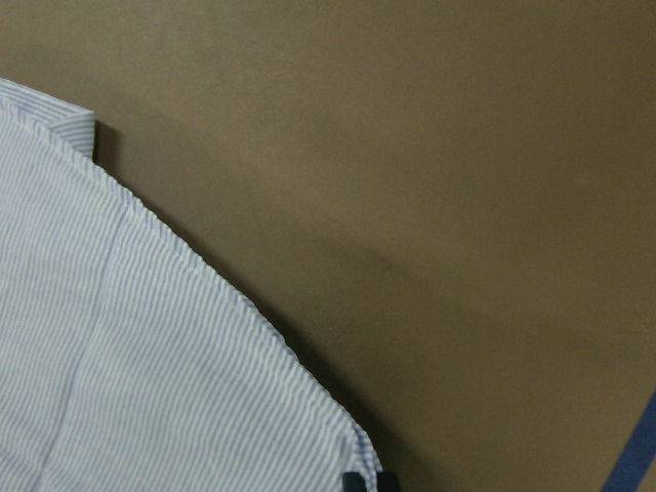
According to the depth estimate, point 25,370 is 0.212 meters from the camera.
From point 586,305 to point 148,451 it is 0.178 meters.
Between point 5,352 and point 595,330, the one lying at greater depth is point 5,352.
